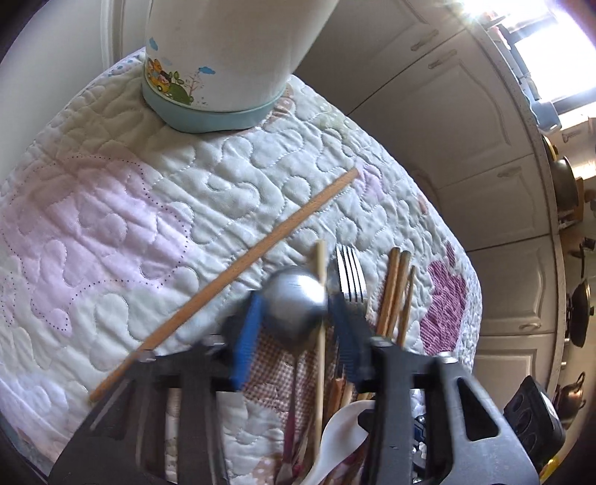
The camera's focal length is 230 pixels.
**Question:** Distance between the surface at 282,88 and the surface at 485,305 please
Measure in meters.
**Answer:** 1.147 m

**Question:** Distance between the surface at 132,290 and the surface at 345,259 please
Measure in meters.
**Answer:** 0.136 m

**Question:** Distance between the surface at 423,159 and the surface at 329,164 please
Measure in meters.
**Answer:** 0.741 m

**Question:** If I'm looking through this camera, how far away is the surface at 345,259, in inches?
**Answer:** 6.3 in

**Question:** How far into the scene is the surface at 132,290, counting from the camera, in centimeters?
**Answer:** 9.5 cm

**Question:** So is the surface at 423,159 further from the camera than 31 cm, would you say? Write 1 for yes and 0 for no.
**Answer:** 1

